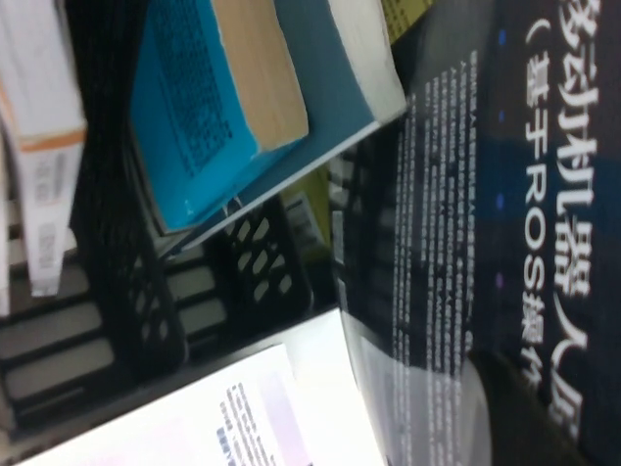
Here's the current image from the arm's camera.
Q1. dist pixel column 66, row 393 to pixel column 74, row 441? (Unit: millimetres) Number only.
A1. 43

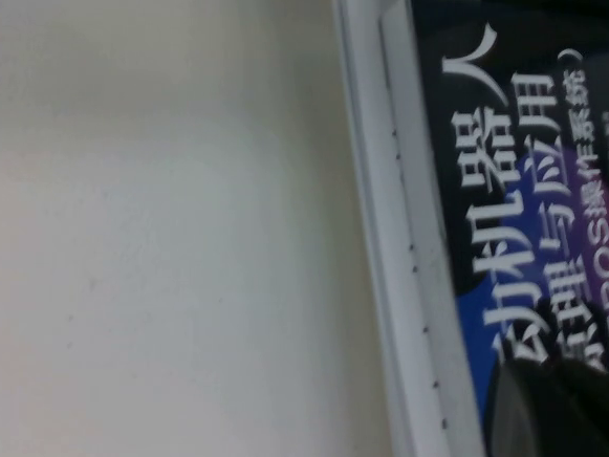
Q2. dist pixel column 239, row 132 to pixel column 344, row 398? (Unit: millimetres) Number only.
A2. 118

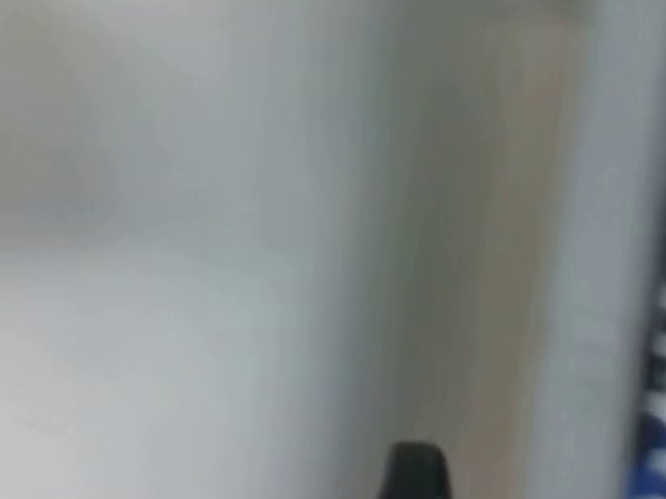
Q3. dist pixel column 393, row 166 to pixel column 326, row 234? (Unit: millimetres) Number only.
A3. 26

